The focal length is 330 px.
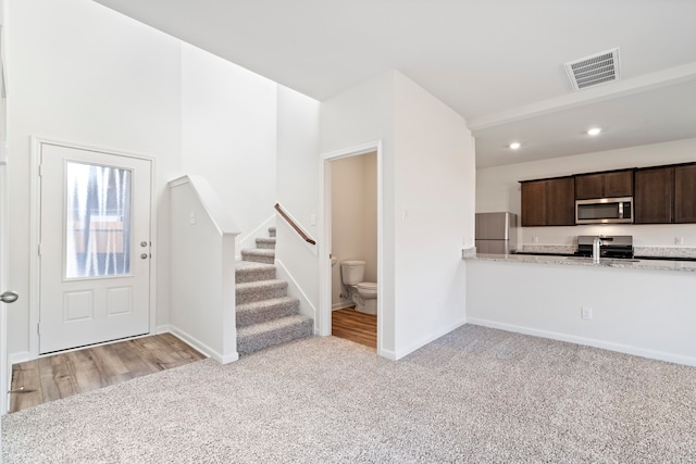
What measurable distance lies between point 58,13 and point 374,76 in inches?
121

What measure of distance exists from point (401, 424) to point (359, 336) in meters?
1.71

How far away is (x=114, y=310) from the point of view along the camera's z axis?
343 cm

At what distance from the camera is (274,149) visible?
5508 mm

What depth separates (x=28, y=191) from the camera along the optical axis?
296 cm

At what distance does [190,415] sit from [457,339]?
2629 mm

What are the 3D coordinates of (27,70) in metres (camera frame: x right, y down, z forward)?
(-2.92, -1.48, 2.99)

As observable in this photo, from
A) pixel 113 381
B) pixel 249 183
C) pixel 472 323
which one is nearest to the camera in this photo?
pixel 113 381

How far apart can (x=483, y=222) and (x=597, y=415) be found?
453 centimetres

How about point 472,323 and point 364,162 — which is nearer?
point 472,323

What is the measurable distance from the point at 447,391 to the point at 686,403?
1.58 meters

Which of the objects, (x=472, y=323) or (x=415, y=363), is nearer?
(x=415, y=363)

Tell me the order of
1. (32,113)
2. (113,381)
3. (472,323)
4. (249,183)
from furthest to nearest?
1. (249,183)
2. (472,323)
3. (32,113)
4. (113,381)

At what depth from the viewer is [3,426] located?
6.34 feet

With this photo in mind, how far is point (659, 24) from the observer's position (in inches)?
89.0

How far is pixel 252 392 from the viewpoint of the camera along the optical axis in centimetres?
235

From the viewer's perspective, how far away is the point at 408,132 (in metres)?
3.14

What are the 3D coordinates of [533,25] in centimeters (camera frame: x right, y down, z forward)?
(131, -145, 231)

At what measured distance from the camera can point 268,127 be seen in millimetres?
5402

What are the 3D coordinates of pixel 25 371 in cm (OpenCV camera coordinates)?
(-267, 115, 271)

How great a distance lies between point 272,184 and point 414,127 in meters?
2.97

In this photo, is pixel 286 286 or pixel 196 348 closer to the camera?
pixel 196 348

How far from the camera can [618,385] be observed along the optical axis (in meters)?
2.48
